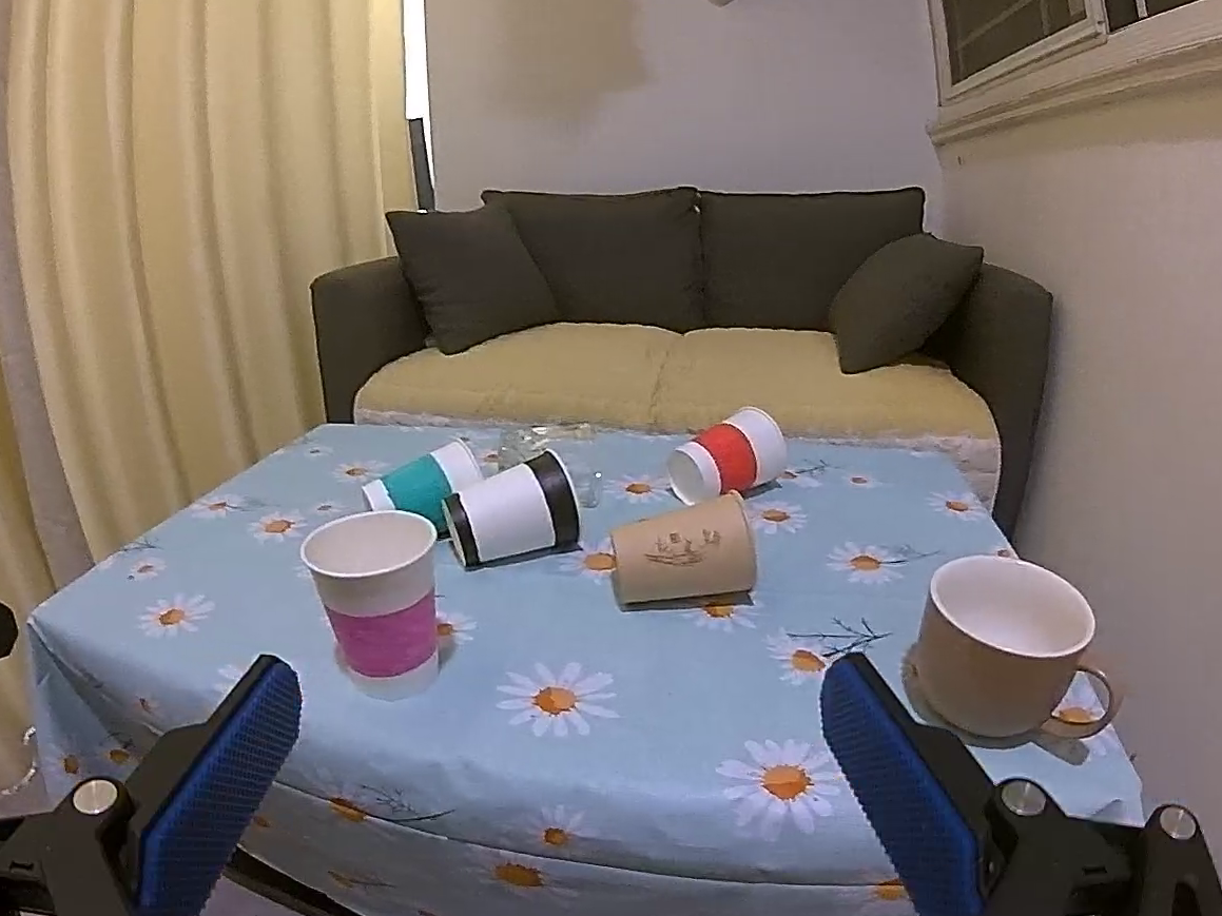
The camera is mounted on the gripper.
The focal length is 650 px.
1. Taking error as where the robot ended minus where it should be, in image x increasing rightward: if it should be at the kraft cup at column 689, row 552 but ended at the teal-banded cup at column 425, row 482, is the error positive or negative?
negative
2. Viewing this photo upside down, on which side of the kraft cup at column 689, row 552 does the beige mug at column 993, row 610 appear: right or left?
left
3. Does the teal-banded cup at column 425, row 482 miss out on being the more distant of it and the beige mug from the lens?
no
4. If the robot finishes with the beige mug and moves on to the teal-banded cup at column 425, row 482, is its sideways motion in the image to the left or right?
left
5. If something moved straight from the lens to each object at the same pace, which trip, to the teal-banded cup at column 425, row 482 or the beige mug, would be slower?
the teal-banded cup
